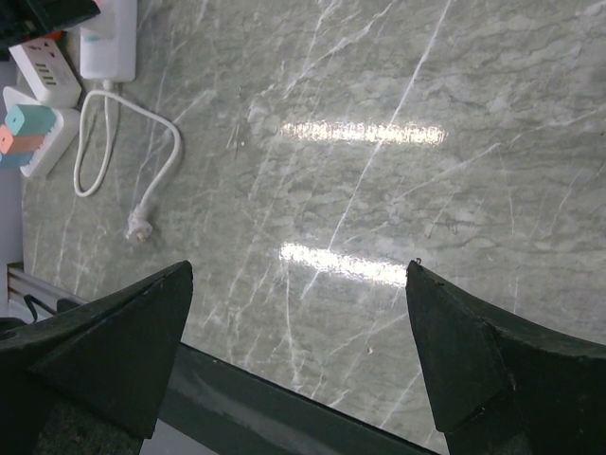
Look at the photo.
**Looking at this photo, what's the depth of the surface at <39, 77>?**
Approximately 0.497 metres

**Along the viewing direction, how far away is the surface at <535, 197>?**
Approximately 0.268 metres

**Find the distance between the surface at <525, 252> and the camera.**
Approximately 0.274 metres

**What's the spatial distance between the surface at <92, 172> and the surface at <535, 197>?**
Approximately 0.561 metres

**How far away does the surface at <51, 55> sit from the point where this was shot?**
Approximately 0.527 metres

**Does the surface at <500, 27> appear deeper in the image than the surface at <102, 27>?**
No

